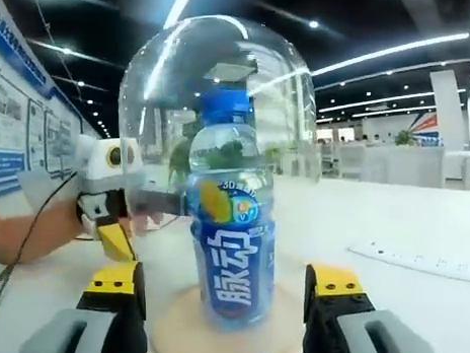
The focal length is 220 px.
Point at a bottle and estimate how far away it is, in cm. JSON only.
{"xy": [231, 181], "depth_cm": 14.1}
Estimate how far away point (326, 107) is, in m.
4.914
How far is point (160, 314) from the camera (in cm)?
18.2
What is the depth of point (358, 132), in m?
4.477
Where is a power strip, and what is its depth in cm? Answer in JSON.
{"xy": [375, 253], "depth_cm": 26.7}
